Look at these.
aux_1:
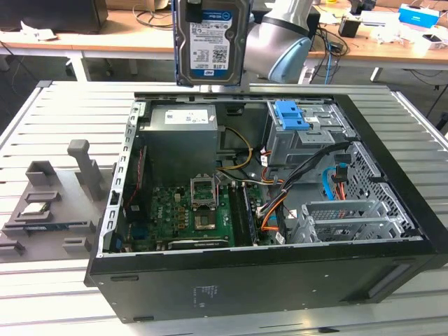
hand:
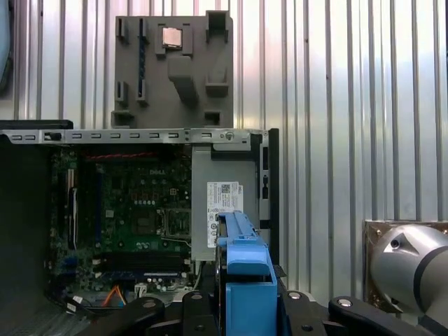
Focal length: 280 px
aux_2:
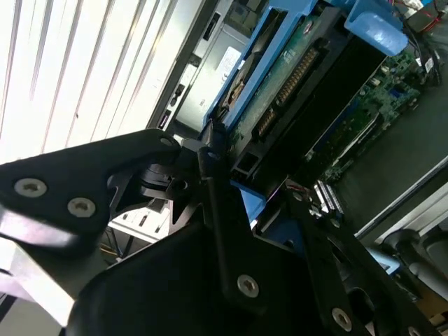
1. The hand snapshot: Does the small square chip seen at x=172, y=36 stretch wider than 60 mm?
no
